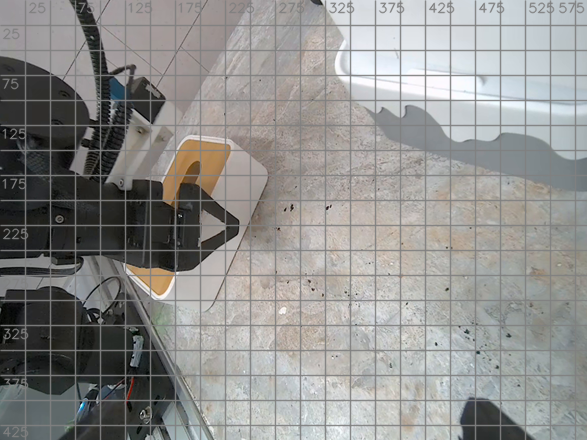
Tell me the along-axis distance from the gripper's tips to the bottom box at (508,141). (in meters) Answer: 0.137 meters from the fingertips.
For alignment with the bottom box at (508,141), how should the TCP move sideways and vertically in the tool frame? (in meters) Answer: Move the gripper 0.125 meters to the right and 0.035 meters up.
